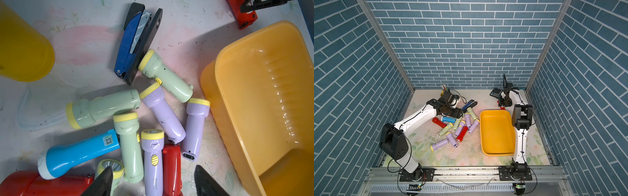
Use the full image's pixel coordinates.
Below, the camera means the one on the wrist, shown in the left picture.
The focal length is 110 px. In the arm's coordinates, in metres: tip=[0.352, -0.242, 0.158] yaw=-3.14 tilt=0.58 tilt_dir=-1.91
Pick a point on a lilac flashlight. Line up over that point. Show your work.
Lilac flashlight: at (153, 162)
Spot straight below the gripper: (140, 138)
Gap right in the picture ≈ 0.024 m
Gap up in the picture ≈ -0.040 m
Picture right, in the arm's axes = (cos(yaw), sin(yaw)) = (cos(-3.14), sin(-3.14)) = (-1.000, -0.002)
Picture up, in the arm's axes = (-sin(yaw), cos(yaw)) = (0.002, -1.000)
Move = gap right × picture right + gap up × picture up = 0.024 × (-1.000, -0.002) + (-0.040) × (0.002, -1.000) = (-0.024, 0.040) m
Target = tip + move = (0.352, -0.242) + (-0.024, 0.040) = (0.328, -0.202) m
Length of the move = √((-0.024)² + 0.040²) = 0.047 m
Already lined up (within 0.02 m)? 0.047 ≥ 0.02, so no
